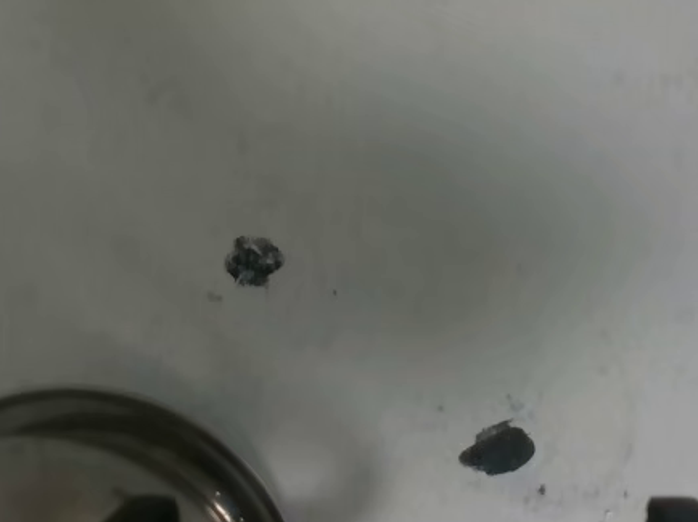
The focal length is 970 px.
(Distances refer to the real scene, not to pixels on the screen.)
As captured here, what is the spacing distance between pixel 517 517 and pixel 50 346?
10.1cm

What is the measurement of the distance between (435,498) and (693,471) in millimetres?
51

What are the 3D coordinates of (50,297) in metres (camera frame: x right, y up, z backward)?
(-0.061, -0.008, -0.204)

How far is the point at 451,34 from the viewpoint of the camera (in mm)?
193

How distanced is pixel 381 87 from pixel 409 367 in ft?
0.184

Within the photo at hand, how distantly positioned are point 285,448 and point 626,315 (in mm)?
74

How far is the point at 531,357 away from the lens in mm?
193

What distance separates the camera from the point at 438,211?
194 mm

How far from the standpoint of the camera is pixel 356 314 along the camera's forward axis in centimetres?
19.6

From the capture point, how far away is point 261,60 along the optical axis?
0.198 meters

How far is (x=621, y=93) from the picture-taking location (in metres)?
0.190

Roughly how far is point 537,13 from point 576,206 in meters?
0.038

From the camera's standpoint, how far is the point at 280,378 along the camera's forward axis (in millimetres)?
198

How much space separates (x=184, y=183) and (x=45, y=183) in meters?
0.029

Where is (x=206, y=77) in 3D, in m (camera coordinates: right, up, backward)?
(-0.029, 0.037, -0.200)

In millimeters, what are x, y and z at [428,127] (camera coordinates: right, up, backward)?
(16, 26, -194)

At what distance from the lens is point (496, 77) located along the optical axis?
0.631ft

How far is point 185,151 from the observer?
20.0 centimetres
